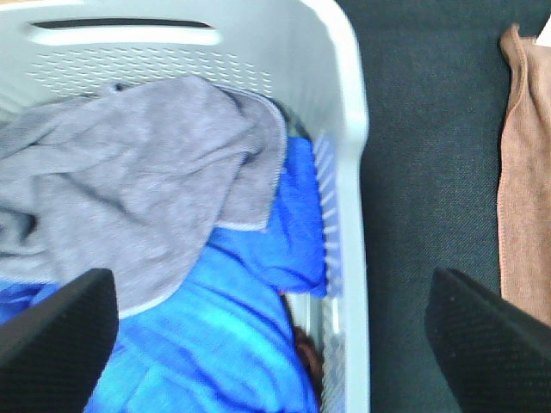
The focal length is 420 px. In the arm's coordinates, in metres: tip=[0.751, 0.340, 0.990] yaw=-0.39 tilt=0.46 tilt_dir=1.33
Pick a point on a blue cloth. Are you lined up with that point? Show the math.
Blue cloth: pixel (225, 327)
Going straight down, the gripper lands at: (286, 255)
Gap right in the image ≈ -0.045 m
Gap up in the image ≈ -0.053 m
Image right, in the arm's axes = (cos(yaw), sin(yaw)) = (cos(-0.39), sin(-0.39)) = (0.925, -0.380)
Image up, in the arm's axes = (-sin(yaw), cos(yaw)) = (0.380, 0.925)
Move = gap right · image right + gap up · image up = -0.045 · (0.925, -0.380) + (-0.053) · (0.380, 0.925) = (-0.062, -0.032) m
New position = tip + move = (0.751, 0.340) + (-0.062, -0.032) = (0.689, 0.308) m
Distance to move = √((-0.062)² + (-0.032)²) = 0.070 m
Lined up (within 0.02 m)? 0.070 ≥ 0.02, so no
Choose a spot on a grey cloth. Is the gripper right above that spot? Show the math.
Grey cloth: pixel (130, 181)
Going straight down, the gripper lands at: (286, 255)
Gap right in the image ≈ -0.127 m
Gap up in the image ≈ 0.056 m
Image right, in the arm's axes = (cos(yaw), sin(yaw)) = (cos(-0.39), sin(-0.39)) = (0.925, -0.380)
Image up, in the arm's axes = (-sin(yaw), cos(yaw)) = (0.380, 0.925)
Move = gap right · image right + gap up · image up = -0.127 · (0.925, -0.380) + 0.056 · (0.380, 0.925) = (-0.096, 0.100) m
New position = tip + move = (0.751, 0.340) + (-0.096, 0.100) = (0.655, 0.440) m
Distance to move = √((-0.096)² + 0.100²) = 0.139 m
Lined up (within 0.02 m)? 0.139 ≥ 0.02, so no
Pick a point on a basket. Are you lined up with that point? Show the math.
Basket: pixel (344, 172)
Going straight down, the gripper lands at: (286, 255)
Gap right in the image ≈ 0.032 m
Gap up in the image ≈ 0.051 m
Image right, in the arm's axes = (cos(yaw), sin(yaw)) = (cos(-0.39), sin(-0.39)) = (0.925, -0.380)
Image up, in the arm's axes = (-sin(yaw), cos(yaw)) = (0.380, 0.925)
Move = gap right · image right + gap up · image up = 0.032 · (0.925, -0.380) + 0.051 · (0.380, 0.925) = (0.049, 0.035) m
New position = tip + move = (0.751, 0.340) + (0.049, 0.035) = (0.800, 0.375) m
Distance to move = √(0.049² + 0.035²) = 0.060 m
Lined up (within 0.02 m)? 0.060 ≥ 0.02, so no
